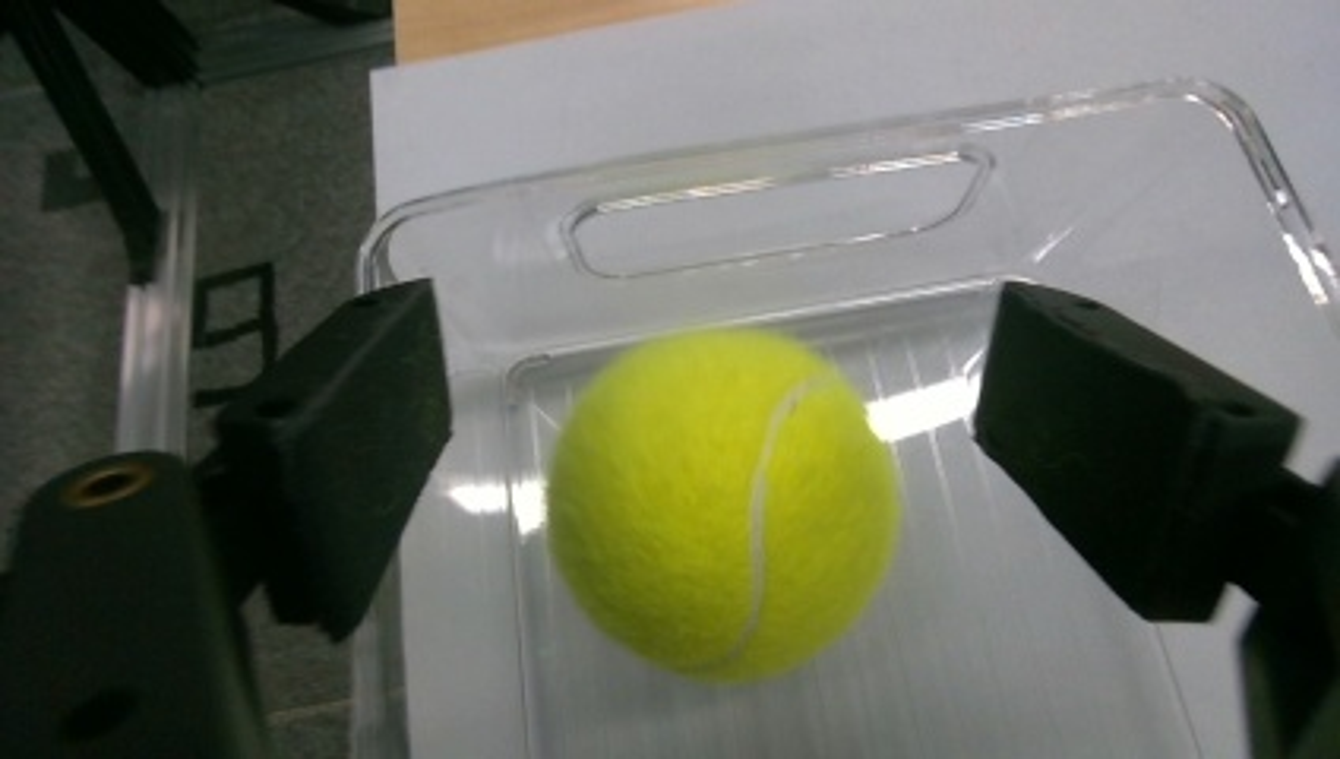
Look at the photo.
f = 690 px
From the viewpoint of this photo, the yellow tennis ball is 11.2 centimetres away.
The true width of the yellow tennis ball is 6.6 centimetres.
